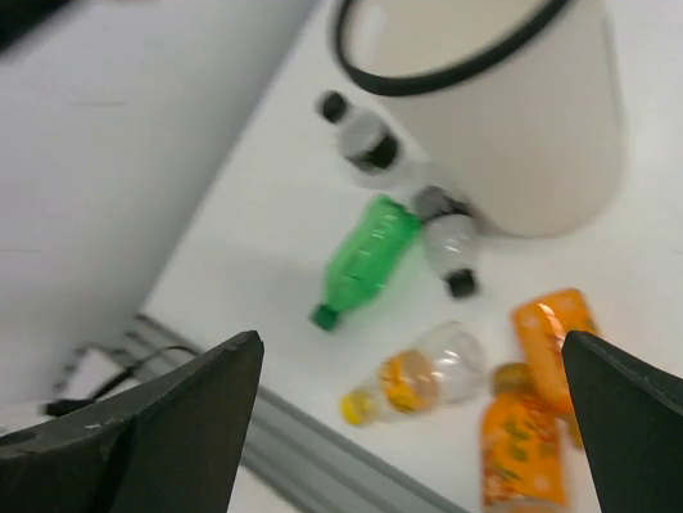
Prompt: how much to nudge the hand left or right for the green bottle
1: left 52 mm 2: right 52 mm
Response: 1

Prompt: Robot, how far forward along the tool axis is the green bottle from your fingertips?
1: 280 mm 2: 511 mm
Response: 1

